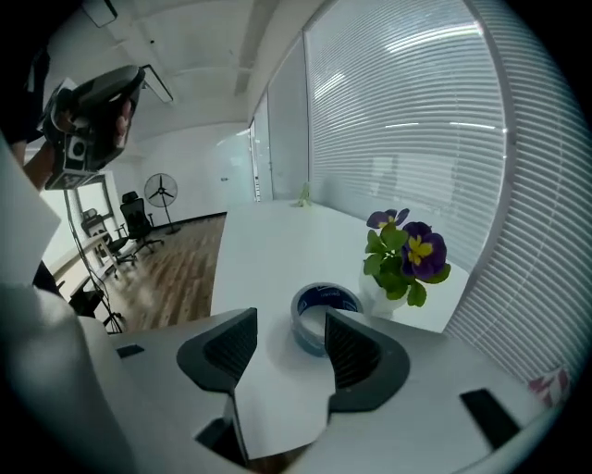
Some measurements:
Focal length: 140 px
Please report the distance between the lens and the point at <201, 148>. In centimetres, please. Round it. Don't use digits. two hundred fifty-seven centimetres
Camera-to-point at <209, 282> range (centimetres)? Round it. Don't use digits. one hundred thirty-five centimetres
How far back from the lens is the point at <340, 262> (centimetres)? Round it. Don't use digits. thirty-eight centimetres
need distance the point at <340, 262> to the point at <176, 279>
In centimetres, please. Round it. Don't use digits. one hundred eighty-eight centimetres
I'm checking: the point at <181, 231> further than 600 centimetres from the camera? True or false? false
Which is nearer to us in this shot, the point at <210, 145> or the point at <176, 279>? the point at <176, 279>
Say how far the point at <192, 217> is from the point at <209, 282>. In centimetres, please. Round it. Don't use digits. two hundred fifty-four centimetres
